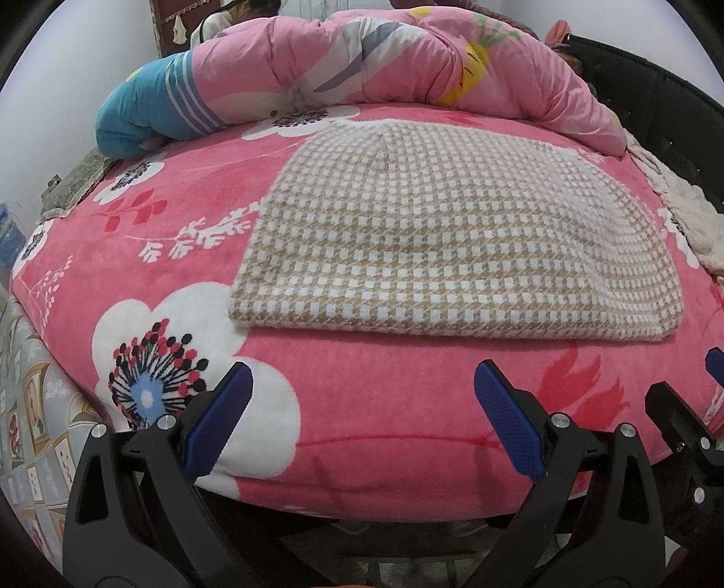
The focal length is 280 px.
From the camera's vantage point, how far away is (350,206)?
0.23 metres

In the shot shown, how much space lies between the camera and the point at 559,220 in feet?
0.64

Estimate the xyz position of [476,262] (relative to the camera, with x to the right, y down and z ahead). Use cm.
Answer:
(8.5, -1.9, 19.7)

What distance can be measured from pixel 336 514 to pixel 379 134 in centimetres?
37.0

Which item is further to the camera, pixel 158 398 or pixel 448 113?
pixel 448 113

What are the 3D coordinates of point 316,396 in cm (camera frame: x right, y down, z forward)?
(-3.1, 7.0, 16.9)

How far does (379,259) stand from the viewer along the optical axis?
0.21m

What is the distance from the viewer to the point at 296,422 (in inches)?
6.33

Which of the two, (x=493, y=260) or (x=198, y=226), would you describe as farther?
(x=198, y=226)

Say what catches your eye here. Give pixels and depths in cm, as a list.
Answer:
- beige-and-white houndstooth garment (453, 240): 20.7 cm
- pink floral bedspread (371, 398): 16.7 cm
- bunched pink quilt (407, 59): 43.9 cm

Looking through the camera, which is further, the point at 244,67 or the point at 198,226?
the point at 244,67

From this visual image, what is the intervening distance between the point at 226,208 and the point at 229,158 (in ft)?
0.60

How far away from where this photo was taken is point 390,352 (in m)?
0.18

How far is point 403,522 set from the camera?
0.494 ft

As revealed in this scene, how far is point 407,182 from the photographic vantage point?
0.24m

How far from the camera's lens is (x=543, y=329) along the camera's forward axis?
0.17 metres

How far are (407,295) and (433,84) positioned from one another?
1.859 ft

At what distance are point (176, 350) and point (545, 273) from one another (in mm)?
294
